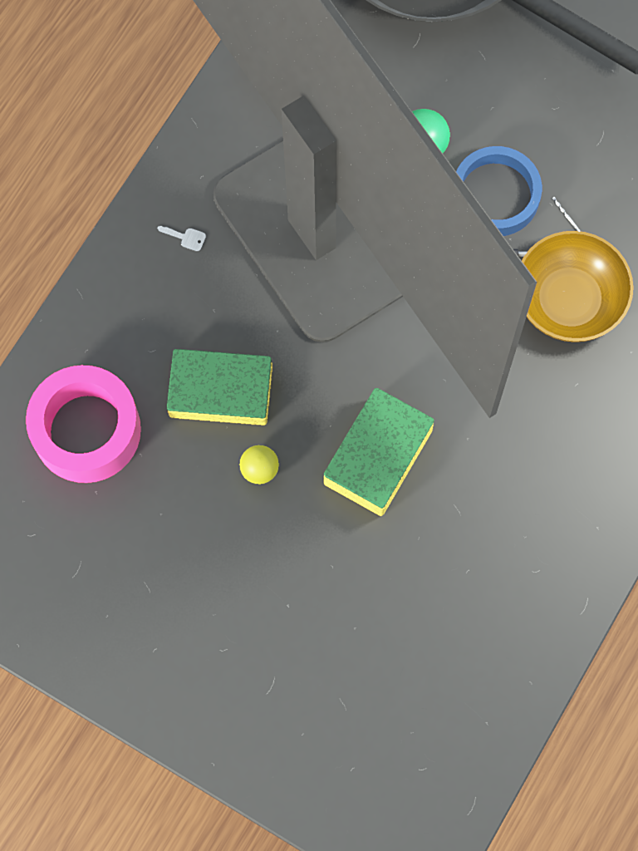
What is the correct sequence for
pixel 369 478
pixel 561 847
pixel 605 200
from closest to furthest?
pixel 369 478, pixel 605 200, pixel 561 847

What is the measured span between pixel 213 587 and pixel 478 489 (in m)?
0.29

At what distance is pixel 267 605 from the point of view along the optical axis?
1841 mm

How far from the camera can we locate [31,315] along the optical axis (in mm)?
2898

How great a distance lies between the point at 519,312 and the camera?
1467 mm

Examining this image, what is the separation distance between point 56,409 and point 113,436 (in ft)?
0.28

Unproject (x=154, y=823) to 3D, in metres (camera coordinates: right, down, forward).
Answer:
(-0.242, 0.587, 2.679)

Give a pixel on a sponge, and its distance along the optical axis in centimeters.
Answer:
(219, 386), 187.3 centimeters

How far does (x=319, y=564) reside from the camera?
1.85 meters

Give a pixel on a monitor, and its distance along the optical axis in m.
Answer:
[376,189], 1.653 m

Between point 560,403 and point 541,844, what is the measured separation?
1002 millimetres

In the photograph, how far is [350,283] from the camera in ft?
6.32

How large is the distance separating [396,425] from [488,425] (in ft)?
0.35

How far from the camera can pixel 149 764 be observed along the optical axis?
8.865 feet

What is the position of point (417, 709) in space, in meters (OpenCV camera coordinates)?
(0.098, 0.283, 1.811)

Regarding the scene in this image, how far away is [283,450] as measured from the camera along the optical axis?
188.6 cm

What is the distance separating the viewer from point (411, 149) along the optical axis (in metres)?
1.48

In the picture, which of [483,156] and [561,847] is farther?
[561,847]

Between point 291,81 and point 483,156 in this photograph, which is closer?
point 291,81
